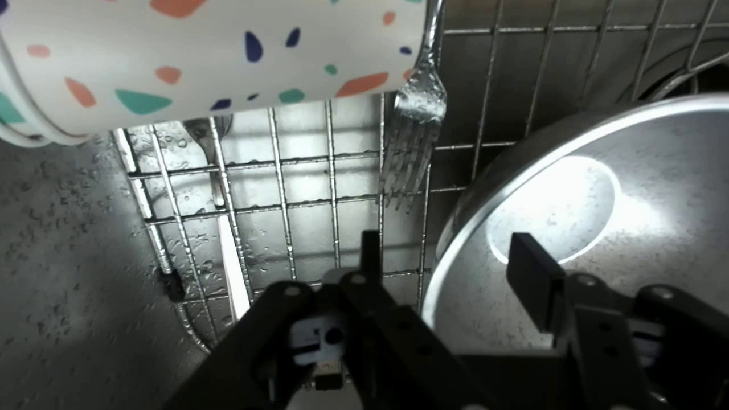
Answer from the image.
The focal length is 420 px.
Q: Can you tell me whether the fork at 420,100 or the speckled cup at 227,52 is closer to the camera?
A: speckled cup
Q: For this image, is the bowl at 489,319 less than 60 centimeters away from the camera? Return a boolean.
A: true
Q: Camera distance of the point at 78,28 (centimeters)?
A: 9.6
Q: From this vantage point, how far off is the point at 639,389 (centimeters)?
A: 7.3
Q: Of the two, the point at 368,105 and the point at 1,324, which is closest to the camera?
A: point at 1,324
Q: Is the point at 546,165 nearer to the camera than the point at 622,146, or the other way round?
A: point at 546,165
